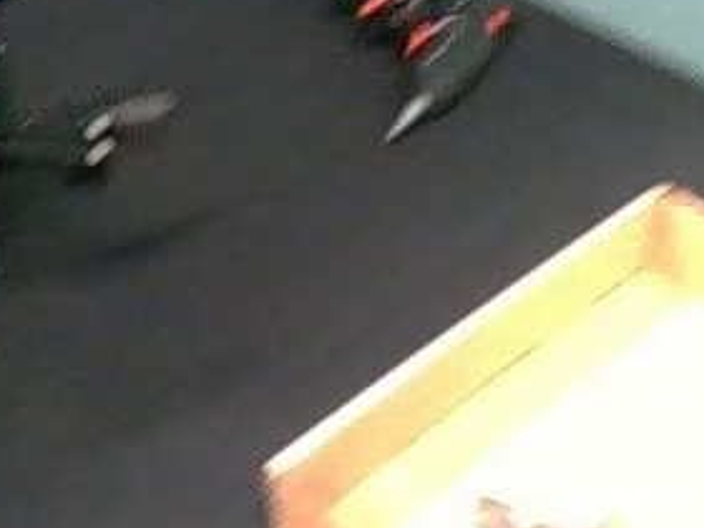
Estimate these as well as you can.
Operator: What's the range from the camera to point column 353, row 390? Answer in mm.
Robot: 376 mm
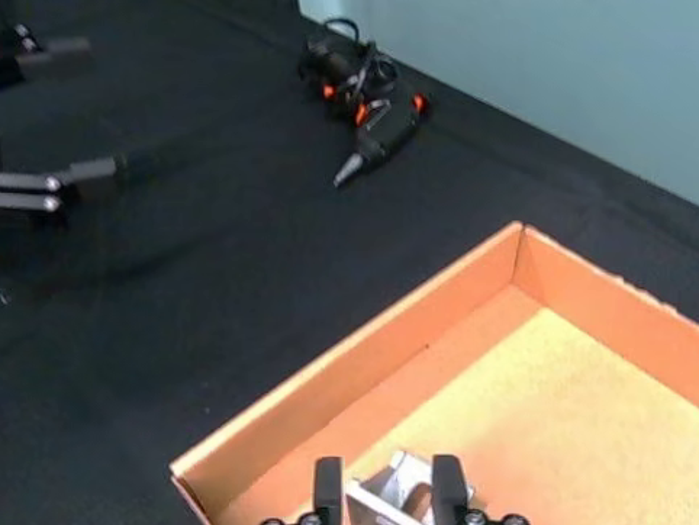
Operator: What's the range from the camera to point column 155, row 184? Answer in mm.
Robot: 395 mm
